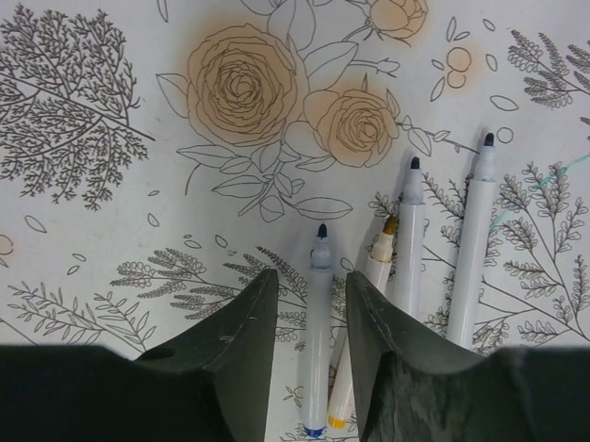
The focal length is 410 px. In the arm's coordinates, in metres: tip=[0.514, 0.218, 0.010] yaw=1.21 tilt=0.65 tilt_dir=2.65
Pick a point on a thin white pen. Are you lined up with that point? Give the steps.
Thin white pen: at (378, 268)
Spot straight below the gripper: (311, 277)
Gap right in the picture ≈ 0.025 m
Gap up in the picture ≈ 0.003 m
Picture right, in the arm's axes = (cos(yaw), sin(yaw)) = (cos(1.21), sin(1.21)) = (0.353, 0.936)
Picture up, in the arm's axes = (-sin(yaw), cos(yaw)) = (-0.936, 0.353)
Move = gap right * picture right + gap up * picture up = 0.025 * (0.353, 0.936) + 0.003 * (-0.936, 0.353) = (0.006, 0.024) m
Target = tip + move = (0.514, 0.218) + (0.006, 0.024) = (0.520, 0.242) m
Length of the move = sqrt(0.006^2 + 0.024^2) = 0.025 m
Lined up (within 0.02 m)? 0.025 >= 0.02, so no
